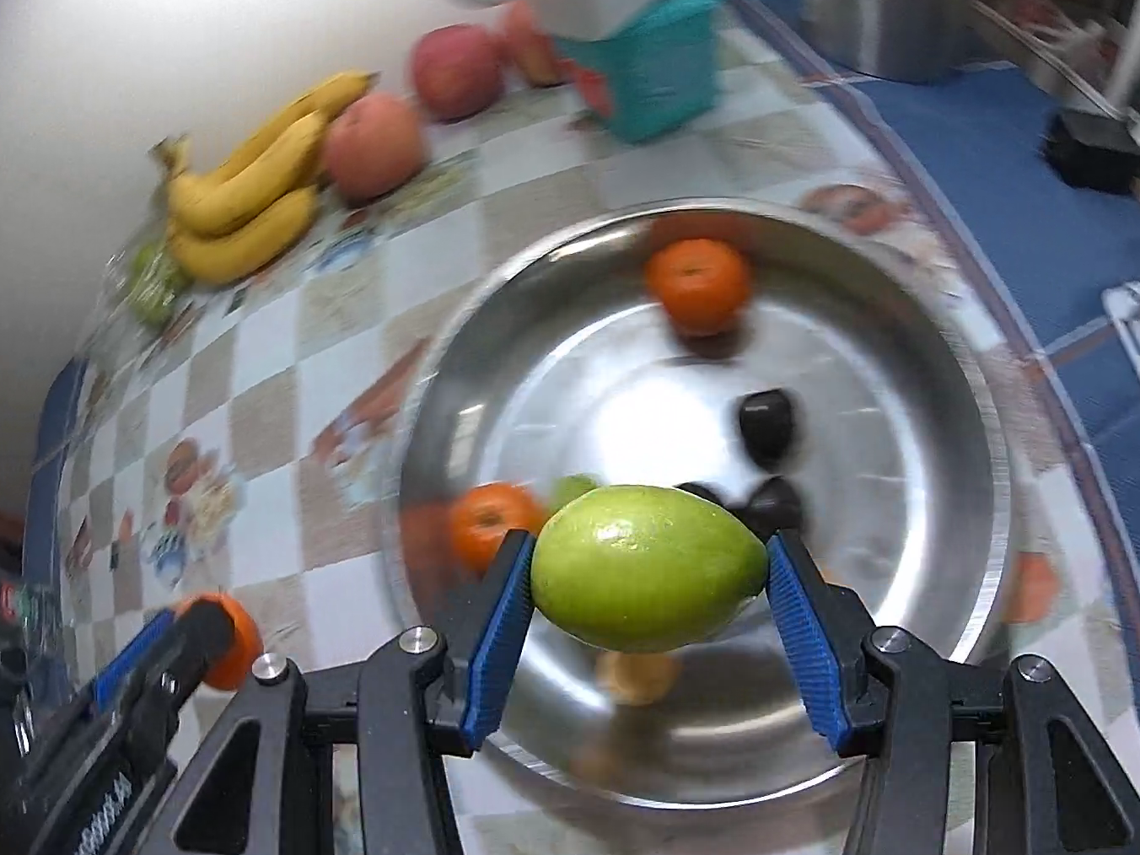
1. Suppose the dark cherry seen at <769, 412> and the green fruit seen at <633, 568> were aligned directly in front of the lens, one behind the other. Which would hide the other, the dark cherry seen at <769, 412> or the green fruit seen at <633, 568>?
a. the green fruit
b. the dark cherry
a
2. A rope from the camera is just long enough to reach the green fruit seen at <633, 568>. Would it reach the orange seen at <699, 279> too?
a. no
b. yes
a
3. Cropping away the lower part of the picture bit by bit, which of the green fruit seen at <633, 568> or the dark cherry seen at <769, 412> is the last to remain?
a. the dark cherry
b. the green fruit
a
